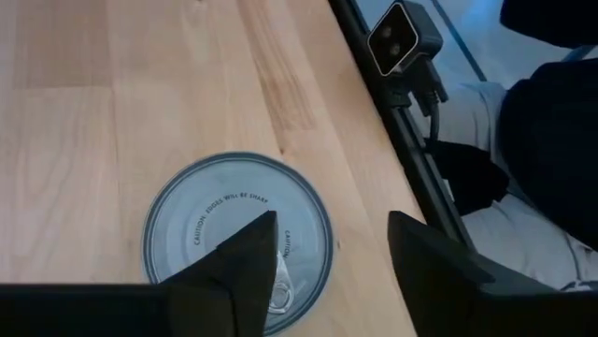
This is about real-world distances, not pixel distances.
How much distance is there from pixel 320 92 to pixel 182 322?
234 mm

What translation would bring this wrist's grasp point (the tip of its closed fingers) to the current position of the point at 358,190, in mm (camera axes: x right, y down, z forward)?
(32, -5, 113)

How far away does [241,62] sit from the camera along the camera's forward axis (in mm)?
240

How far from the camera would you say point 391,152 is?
0.833 ft

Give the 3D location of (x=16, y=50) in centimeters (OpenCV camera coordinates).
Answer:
(-17.1, -7.3, 18.0)

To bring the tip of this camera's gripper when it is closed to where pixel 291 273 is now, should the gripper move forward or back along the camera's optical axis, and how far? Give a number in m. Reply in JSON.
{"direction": "forward", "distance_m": 0.035}

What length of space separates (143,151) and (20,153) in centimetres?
5.7

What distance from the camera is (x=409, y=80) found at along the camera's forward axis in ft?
0.81

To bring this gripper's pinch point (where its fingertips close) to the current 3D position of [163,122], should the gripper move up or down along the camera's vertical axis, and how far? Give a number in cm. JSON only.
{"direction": "up", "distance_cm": 5.1}

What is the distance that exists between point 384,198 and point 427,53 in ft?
0.38

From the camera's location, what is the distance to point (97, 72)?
192 millimetres

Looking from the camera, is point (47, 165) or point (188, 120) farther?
point (188, 120)

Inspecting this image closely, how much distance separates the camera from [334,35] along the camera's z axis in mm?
301

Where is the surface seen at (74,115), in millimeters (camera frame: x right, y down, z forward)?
(-132, -33, 174)

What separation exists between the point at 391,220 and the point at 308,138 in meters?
0.14

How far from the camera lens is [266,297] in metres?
0.09

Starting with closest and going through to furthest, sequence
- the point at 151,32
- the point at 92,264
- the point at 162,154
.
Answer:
the point at 92,264 → the point at 162,154 → the point at 151,32

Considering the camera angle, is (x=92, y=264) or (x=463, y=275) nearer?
(x=463, y=275)

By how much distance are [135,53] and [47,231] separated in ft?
0.42

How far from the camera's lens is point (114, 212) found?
0.520 feet

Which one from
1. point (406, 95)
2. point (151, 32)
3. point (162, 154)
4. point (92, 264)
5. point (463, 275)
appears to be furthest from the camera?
point (406, 95)

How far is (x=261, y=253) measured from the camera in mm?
79

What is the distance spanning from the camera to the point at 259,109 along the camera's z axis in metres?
0.22

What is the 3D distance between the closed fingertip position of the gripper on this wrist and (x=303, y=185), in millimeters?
61

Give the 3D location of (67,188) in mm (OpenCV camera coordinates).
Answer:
(-122, 9, 156)

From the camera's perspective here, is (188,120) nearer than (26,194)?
No

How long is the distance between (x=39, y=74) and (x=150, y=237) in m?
0.13
